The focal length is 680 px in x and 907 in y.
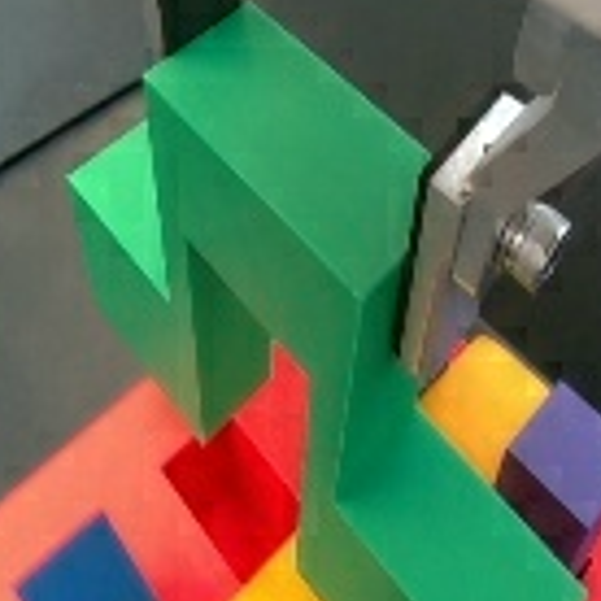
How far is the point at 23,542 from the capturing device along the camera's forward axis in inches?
9.86

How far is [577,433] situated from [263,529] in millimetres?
143

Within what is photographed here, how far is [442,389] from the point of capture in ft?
0.841

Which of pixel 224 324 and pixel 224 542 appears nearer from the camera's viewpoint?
pixel 224 324

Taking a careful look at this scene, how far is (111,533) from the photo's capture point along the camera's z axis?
193 mm

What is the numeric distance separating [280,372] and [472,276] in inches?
7.36

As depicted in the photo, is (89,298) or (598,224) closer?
(598,224)

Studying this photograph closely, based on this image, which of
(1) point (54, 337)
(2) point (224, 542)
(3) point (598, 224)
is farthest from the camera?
(1) point (54, 337)

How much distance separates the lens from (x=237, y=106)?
143 mm

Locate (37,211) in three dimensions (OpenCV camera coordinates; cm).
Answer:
(-16.8, -4.2, 42.8)

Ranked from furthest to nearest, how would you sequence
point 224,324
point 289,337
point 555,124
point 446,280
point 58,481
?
point 58,481
point 224,324
point 289,337
point 446,280
point 555,124

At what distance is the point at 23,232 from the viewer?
0.418 meters

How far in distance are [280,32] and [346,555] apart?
0.308ft

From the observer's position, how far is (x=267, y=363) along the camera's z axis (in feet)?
0.732

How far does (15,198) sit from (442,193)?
38.8 cm

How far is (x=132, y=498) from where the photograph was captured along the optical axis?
0.858ft

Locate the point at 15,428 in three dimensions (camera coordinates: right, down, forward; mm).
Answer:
(-147, 50, 341)

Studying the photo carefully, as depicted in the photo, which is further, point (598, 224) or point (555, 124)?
point (598, 224)

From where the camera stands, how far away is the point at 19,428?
34.1 centimetres

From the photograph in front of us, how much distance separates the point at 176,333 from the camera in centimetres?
19.3

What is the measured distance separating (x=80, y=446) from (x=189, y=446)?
0.045 m

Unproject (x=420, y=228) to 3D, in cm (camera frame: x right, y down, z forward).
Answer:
(2.1, -0.9, 12.0)
